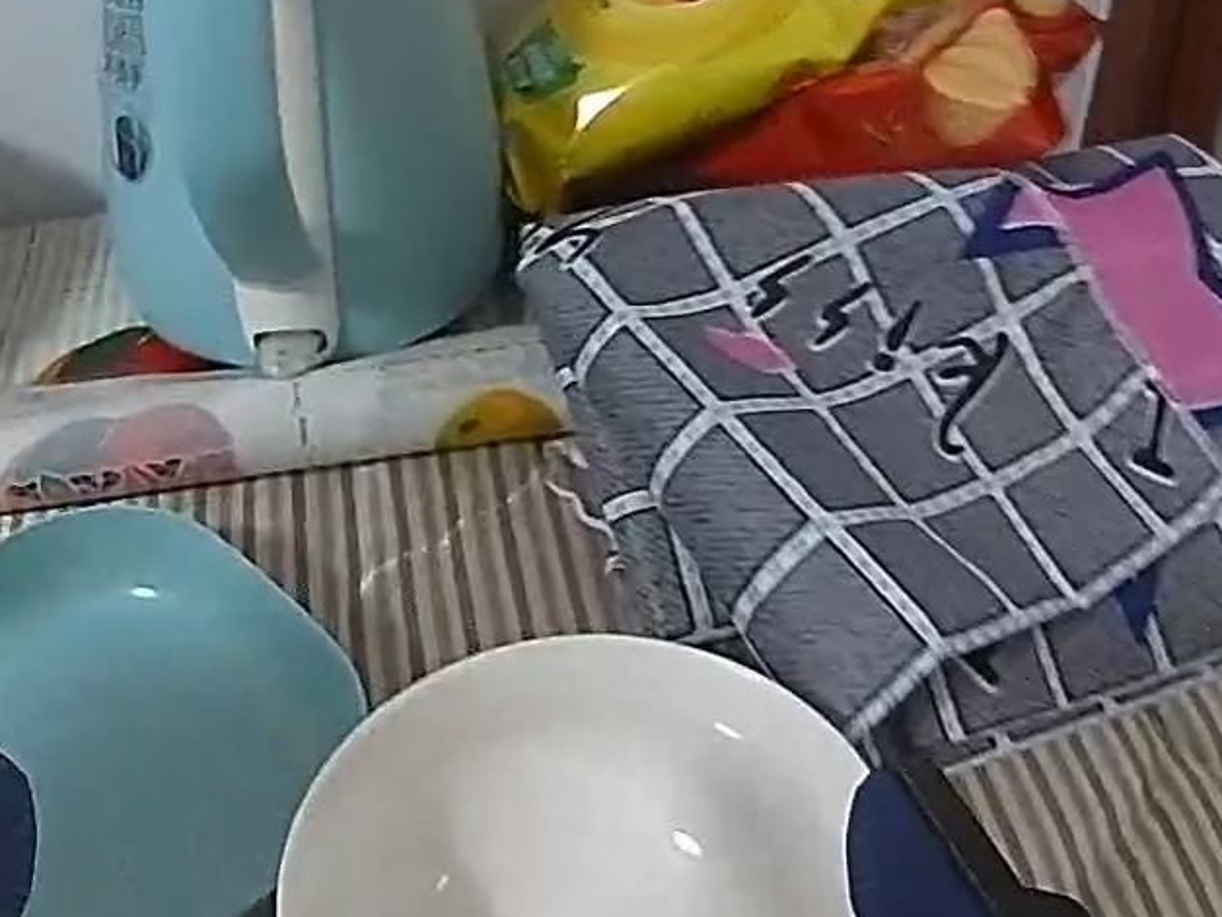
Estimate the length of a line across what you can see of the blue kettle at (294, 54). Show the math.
Physical size ≈ 12.3 cm
Endpoints: (101, 79), (477, 32)
Size in pixels = √((477 - 101)² + (79 - 32)²) = 379 px
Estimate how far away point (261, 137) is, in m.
0.295
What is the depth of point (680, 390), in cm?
30.3
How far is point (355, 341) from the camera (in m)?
0.395
